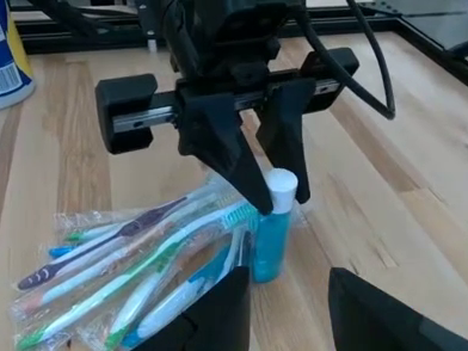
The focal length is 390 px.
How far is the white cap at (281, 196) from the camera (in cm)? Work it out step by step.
True size ≈ 2.7 cm
Endpoints: (281, 170), (281, 213)
Size in pixels = 213 − 170 = 43 px
Distance from the camera = focal length × true size / size in pixels = 390 × 2.7 / 43 = 24.5 cm
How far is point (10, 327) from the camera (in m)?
0.26
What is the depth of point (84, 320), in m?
0.25
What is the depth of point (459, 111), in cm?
50.3
